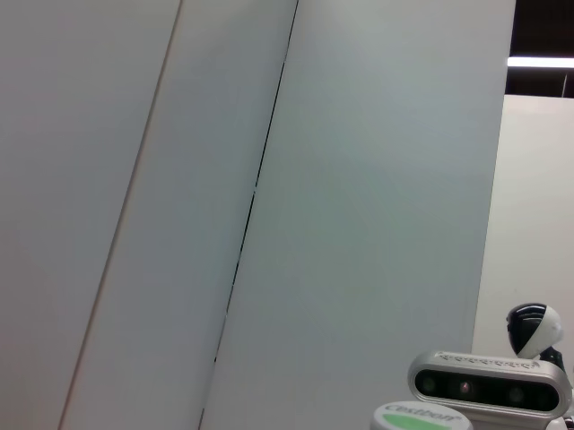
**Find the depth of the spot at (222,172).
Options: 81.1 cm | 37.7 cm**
81.1 cm

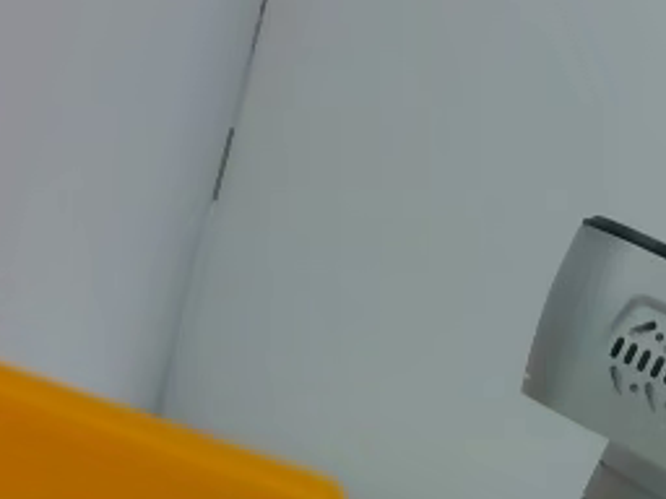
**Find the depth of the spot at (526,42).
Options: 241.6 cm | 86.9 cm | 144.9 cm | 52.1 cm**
86.9 cm

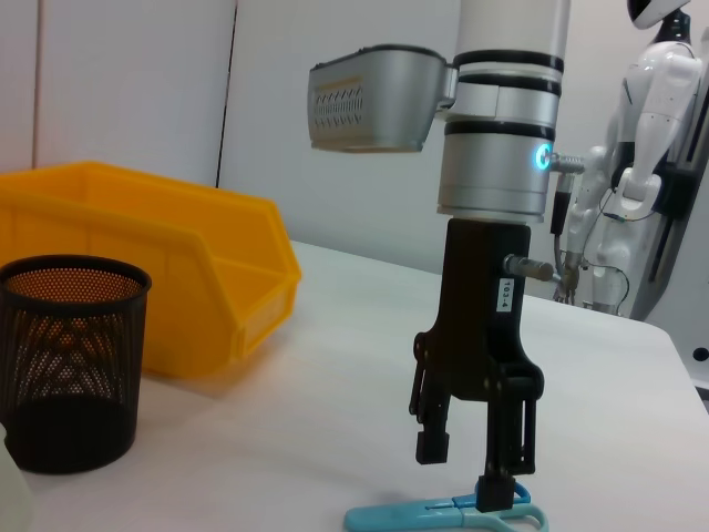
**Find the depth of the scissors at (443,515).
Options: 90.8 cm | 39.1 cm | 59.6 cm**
39.1 cm

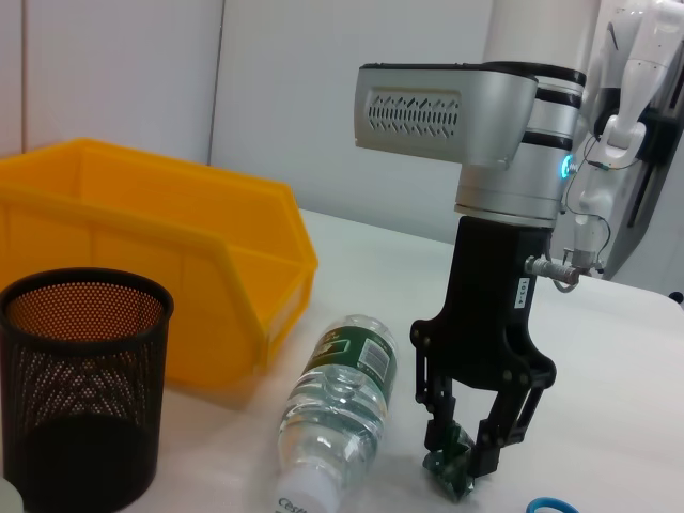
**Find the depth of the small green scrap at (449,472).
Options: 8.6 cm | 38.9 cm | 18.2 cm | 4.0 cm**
38.9 cm

